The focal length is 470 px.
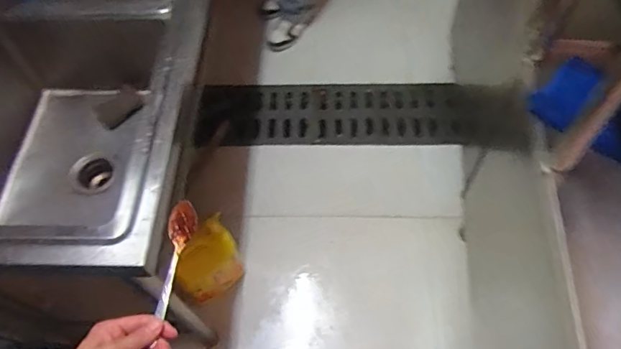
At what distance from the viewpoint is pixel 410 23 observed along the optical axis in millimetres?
1796

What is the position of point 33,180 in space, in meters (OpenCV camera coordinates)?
(-0.619, 0.014, 1.050)

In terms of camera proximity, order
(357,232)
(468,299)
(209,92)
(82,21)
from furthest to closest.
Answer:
(209,92) → (357,232) → (468,299) → (82,21)

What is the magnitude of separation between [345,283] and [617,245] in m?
0.89

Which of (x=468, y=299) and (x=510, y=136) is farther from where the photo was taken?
(x=510, y=136)

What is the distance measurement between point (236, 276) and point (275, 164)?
449 mm

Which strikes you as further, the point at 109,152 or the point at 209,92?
the point at 209,92

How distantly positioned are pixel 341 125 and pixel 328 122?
0.05 metres

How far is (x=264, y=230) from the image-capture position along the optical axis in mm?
1613

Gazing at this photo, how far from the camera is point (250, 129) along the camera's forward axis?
1768 millimetres

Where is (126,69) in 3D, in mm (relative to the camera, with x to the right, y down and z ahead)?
(-450, -258, 1151)

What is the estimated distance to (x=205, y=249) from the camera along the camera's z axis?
127.1 centimetres

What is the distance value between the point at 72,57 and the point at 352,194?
95.6 centimetres

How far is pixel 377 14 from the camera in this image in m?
1.85

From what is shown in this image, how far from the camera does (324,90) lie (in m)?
1.82

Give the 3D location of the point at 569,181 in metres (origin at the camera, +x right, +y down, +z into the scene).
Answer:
(0.428, 0.011, 0.776)

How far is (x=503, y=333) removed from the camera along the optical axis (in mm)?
1326

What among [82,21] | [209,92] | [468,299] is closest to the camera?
[82,21]

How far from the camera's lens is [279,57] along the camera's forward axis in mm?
1882

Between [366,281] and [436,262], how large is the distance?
231 mm

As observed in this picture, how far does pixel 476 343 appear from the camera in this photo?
4.411 feet

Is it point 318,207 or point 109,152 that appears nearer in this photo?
point 109,152

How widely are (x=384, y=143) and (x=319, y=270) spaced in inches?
21.04
